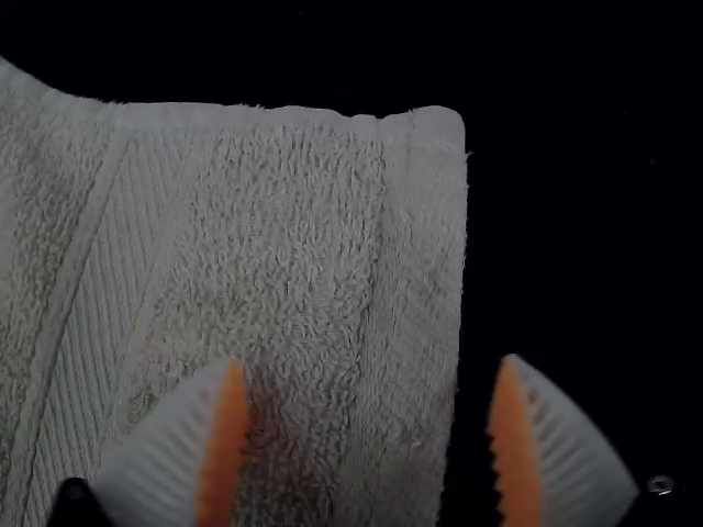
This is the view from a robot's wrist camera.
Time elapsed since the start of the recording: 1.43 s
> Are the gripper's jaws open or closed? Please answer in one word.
Open
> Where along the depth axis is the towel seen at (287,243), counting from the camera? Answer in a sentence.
The towel seen at (287,243) lies at roughly 13.1 cm from the camera.
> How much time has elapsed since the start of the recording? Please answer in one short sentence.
The elapsed time is 1.43 s.
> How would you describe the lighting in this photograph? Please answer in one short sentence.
The scene is dimly lit.
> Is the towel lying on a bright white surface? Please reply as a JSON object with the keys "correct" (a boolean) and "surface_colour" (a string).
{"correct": false, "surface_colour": "black"}
